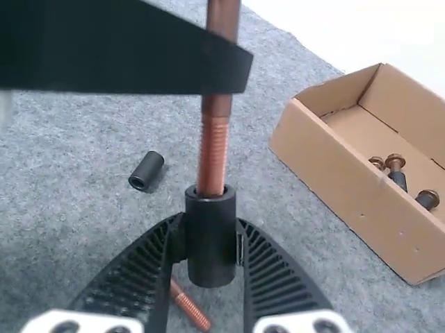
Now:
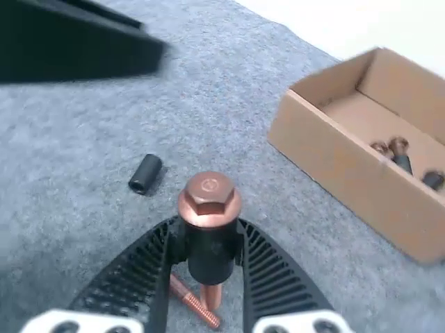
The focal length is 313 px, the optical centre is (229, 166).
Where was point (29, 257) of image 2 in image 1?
[24, 244]
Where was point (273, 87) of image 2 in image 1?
[277, 94]
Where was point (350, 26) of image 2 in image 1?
[356, 41]
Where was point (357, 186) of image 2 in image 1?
[354, 200]
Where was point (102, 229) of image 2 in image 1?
[100, 222]
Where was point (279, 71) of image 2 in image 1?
[283, 78]
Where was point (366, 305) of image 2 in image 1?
[354, 320]
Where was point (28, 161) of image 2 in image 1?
[29, 148]
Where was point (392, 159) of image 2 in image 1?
[388, 175]
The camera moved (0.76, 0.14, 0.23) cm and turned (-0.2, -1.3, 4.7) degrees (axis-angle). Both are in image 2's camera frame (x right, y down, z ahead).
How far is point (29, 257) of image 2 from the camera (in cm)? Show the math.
Match in image 1: (24, 244)
Lens distortion: small
Without the rotation = (24, 244) rotated by (0.2, 1.3, -4.7) degrees = (41, 258)
Shift in x = 41 - 29 = 12 px
Pixels from centre = 41 - 229 = -188 px
Depth = (focal length · move right - pixels from centre · move ahead) / shift = (313 · 0.76 - (-188) · 0.23) / 12 = (237.88 - (-43.24)) / 12 = 281.12 / 12 = 23.4 cm
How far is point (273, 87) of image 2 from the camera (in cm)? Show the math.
Match in image 1: (277, 94)
Lens distortion: small
Without the rotation = (277, 94) rotated by (0.2, 1.3, -4.7) degrees = (278, 89)
Shift in x = 278 - 273 = 5 px, too small to triangulate
Depth by eye ≈ 40.7 cm
